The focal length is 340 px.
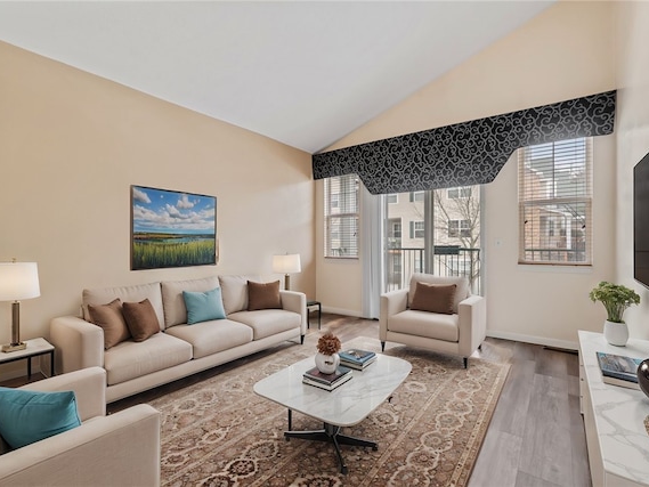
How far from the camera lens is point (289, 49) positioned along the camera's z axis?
341 centimetres

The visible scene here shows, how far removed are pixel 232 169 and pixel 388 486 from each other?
3793 millimetres

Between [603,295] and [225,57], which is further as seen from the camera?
[225,57]

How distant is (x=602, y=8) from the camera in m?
3.68

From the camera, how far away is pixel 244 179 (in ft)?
15.1

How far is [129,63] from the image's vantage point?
10.0 feet

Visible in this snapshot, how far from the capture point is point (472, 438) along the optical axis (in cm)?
222

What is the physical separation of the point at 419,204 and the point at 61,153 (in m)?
4.33

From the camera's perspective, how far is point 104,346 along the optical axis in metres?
2.58

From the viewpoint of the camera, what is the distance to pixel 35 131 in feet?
9.08

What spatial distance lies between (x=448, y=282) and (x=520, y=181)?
1.58 meters

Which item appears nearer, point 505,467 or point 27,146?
point 505,467

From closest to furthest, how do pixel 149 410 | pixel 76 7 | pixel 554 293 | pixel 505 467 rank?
pixel 149 410
pixel 505 467
pixel 76 7
pixel 554 293

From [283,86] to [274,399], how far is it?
11.0 ft

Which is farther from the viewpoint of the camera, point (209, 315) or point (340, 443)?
point (209, 315)

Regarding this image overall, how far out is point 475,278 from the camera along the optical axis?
4.63m

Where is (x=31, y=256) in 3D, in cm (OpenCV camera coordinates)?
(-245, 10, 275)

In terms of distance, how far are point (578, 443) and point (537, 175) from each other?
119 inches

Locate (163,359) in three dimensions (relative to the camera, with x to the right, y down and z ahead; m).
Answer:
(-1.31, 0.95, 2.72)

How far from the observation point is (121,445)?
4.13 feet

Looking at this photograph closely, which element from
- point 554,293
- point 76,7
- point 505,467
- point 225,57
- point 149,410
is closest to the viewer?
point 149,410

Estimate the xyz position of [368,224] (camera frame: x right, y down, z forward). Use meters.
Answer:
(0.70, -0.31, 5.40)

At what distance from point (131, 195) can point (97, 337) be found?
1575 mm
